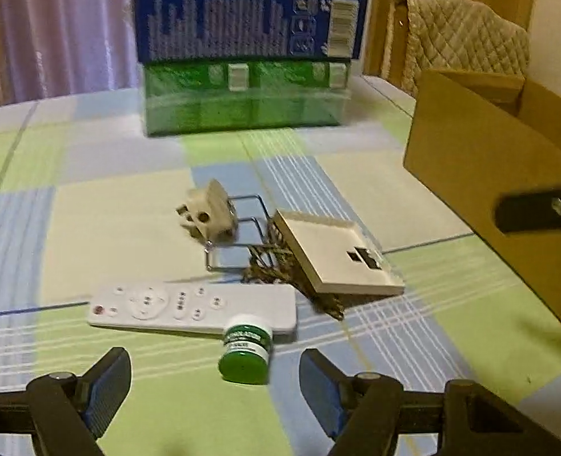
[request] how far apart the surface at (255, 411) and the surface at (495, 94)
[reply] 48.2 cm.
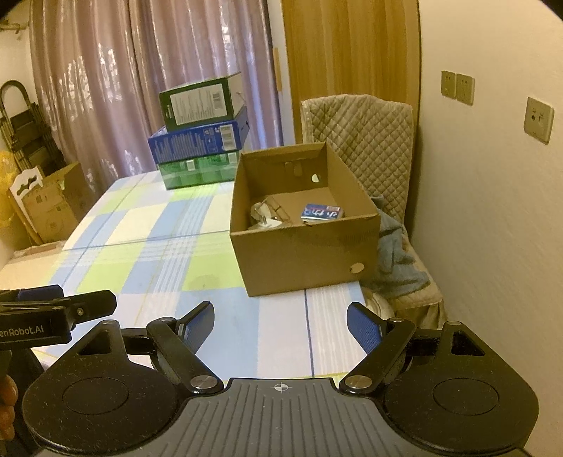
[request] how far apart the surface at (174, 64) and the surface at (411, 145)
[reply] 146.2 cm.
